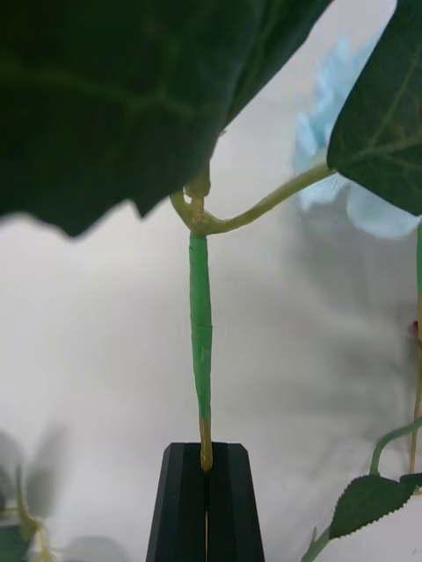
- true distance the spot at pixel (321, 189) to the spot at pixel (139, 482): 0.25 m
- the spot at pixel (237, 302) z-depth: 0.25 m
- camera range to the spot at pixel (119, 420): 0.24 m
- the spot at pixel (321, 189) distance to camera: 0.25 m
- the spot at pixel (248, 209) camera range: 0.25 m
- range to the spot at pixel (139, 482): 0.24 m
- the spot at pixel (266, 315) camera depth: 0.25 m
